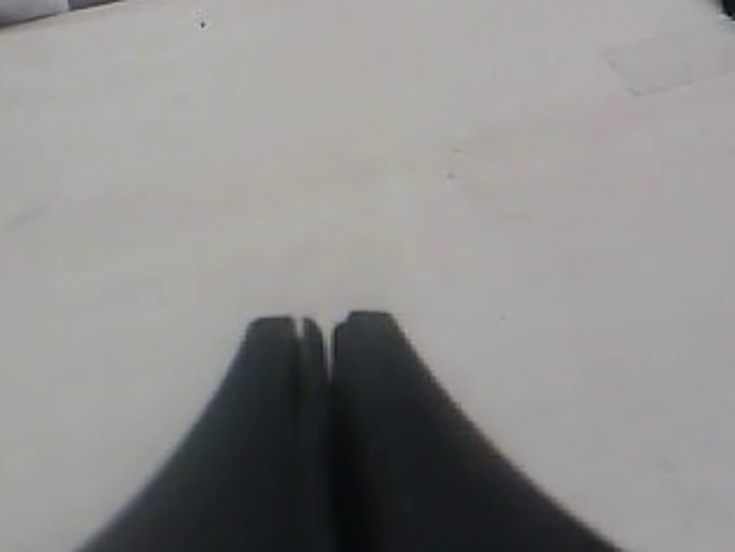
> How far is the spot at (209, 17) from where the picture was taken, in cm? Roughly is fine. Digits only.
54
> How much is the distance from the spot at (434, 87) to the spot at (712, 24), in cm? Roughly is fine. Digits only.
13
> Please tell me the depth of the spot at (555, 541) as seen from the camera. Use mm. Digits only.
76
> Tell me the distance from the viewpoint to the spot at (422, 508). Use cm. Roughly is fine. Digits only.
8
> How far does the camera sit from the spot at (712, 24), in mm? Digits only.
519
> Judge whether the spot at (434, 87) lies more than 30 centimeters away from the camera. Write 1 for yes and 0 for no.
1
